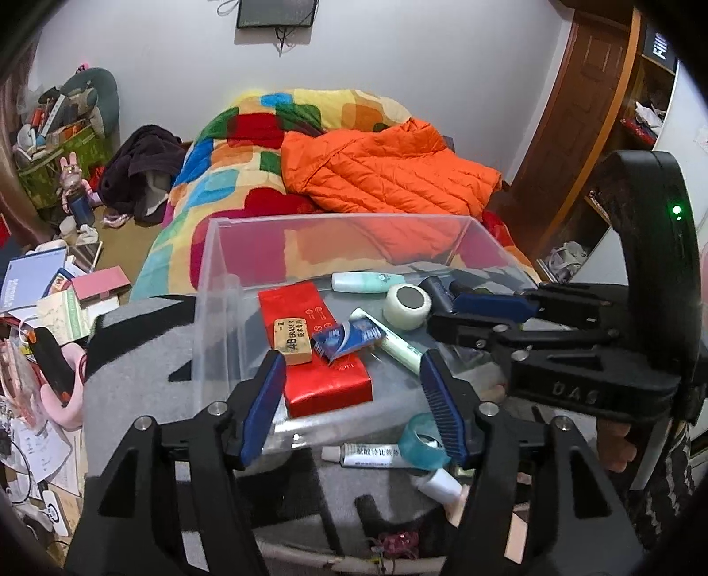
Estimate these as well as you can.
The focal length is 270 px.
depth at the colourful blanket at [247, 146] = 59.1 cm.
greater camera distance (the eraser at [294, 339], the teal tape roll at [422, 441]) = The eraser.
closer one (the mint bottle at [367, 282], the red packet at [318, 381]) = The red packet.
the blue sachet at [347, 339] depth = 18.5 cm.
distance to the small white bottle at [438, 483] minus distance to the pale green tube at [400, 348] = -7.6 cm.
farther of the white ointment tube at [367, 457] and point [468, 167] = Point [468, 167].
